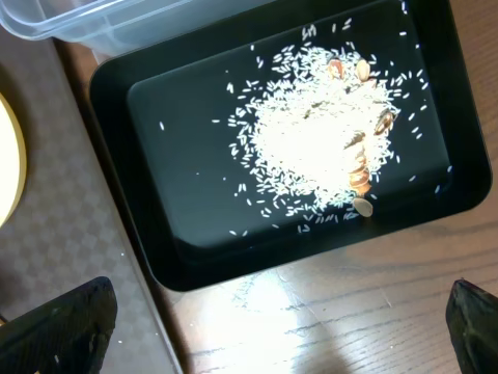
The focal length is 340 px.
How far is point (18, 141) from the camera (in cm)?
28.5
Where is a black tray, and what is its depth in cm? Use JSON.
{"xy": [161, 84], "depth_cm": 28.8}
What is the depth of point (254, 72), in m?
0.284
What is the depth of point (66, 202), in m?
0.302
